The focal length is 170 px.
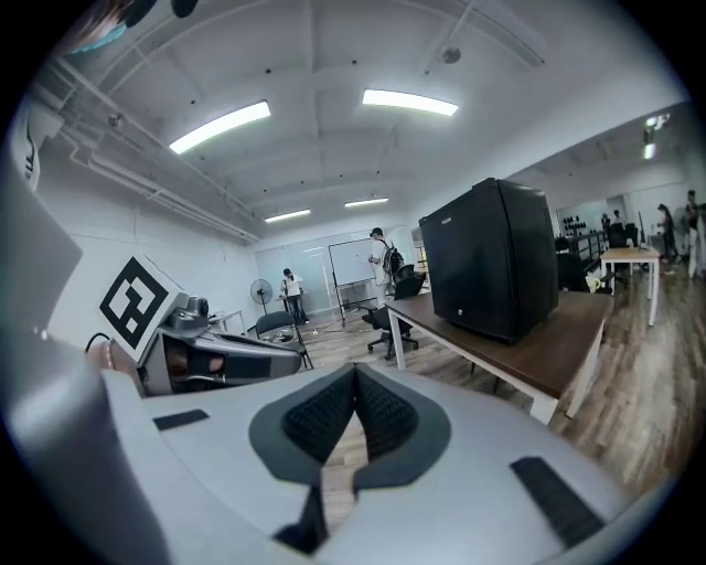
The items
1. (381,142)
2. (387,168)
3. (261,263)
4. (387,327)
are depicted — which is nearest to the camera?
(387,327)

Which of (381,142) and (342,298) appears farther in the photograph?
(342,298)

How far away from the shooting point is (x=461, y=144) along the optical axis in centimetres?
249.8

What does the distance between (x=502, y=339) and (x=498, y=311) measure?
12.0cm

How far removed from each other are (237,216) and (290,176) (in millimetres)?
2134

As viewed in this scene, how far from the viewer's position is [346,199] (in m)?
5.384

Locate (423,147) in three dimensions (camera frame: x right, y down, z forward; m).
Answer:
(1.610, -3.221, 3.214)

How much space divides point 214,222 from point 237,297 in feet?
7.168

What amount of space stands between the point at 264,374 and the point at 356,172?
17.113ft

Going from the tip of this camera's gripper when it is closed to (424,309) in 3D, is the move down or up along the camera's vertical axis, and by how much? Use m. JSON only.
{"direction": "down", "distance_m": 0.127}

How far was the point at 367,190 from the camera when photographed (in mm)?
5136

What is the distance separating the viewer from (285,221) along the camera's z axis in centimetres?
523.7

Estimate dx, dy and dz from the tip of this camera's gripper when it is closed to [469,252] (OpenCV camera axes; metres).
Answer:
(0.388, -0.150, 0.387)

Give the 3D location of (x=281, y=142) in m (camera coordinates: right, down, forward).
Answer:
(-1.522, -2.832, 2.664)

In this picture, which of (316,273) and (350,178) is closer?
(350,178)

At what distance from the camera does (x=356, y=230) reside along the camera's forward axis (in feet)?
17.854

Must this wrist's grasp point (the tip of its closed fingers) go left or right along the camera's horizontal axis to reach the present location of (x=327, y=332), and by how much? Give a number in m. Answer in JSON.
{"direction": "left", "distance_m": 0.608}

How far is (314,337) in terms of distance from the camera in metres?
3.236

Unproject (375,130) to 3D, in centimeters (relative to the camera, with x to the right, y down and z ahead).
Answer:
(40.8, -315.4, 278.0)

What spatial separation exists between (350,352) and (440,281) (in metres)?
2.022

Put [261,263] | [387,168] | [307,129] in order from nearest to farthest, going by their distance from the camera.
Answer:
[307,129] → [387,168] → [261,263]

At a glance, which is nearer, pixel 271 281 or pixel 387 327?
pixel 387 327

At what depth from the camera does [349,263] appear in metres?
3.745

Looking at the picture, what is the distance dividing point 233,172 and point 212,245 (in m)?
1.931

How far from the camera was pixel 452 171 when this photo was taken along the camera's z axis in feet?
10.078

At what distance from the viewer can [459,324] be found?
0.653 meters

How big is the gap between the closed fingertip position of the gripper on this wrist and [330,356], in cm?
248.6
